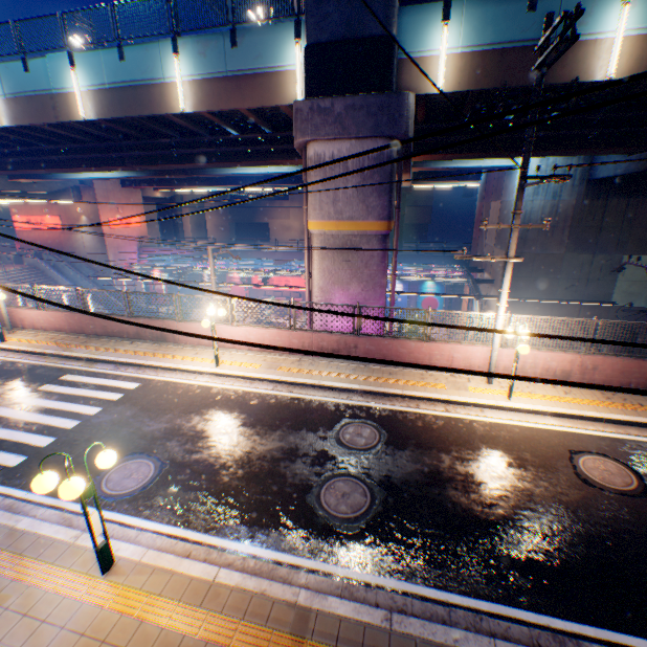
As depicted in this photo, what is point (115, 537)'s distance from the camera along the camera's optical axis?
6.30 m

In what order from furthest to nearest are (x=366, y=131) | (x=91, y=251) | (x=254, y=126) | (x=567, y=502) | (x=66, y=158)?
1. (x=91, y=251)
2. (x=66, y=158)
3. (x=254, y=126)
4. (x=366, y=131)
5. (x=567, y=502)

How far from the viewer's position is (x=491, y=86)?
10997 millimetres

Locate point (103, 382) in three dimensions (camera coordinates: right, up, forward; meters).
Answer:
(-7.75, -2.08, 11.91)

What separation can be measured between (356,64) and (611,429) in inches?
534

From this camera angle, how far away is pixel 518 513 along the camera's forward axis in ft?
21.9

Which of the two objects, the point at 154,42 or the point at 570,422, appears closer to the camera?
the point at 570,422

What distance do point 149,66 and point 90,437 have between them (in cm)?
1412

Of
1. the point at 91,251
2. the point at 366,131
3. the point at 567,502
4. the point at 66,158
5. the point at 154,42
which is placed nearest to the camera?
the point at 567,502

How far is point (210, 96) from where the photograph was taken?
13273 millimetres

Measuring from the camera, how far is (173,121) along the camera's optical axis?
15.9 metres

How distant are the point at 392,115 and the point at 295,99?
12.7ft

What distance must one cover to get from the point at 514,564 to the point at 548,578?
1.60ft

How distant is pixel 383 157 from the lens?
38.7 feet

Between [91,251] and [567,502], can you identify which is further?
[91,251]

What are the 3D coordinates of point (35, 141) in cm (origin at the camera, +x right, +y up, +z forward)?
(-1622, 1024, 1889)

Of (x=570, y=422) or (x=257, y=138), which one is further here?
(x=257, y=138)

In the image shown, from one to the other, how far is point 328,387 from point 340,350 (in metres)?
2.04

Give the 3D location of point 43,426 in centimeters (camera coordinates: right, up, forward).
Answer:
(-786, -289, 953)

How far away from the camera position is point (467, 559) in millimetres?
5841

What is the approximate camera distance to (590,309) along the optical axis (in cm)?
2023

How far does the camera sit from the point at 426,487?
7341 mm

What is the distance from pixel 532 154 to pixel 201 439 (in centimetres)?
1747
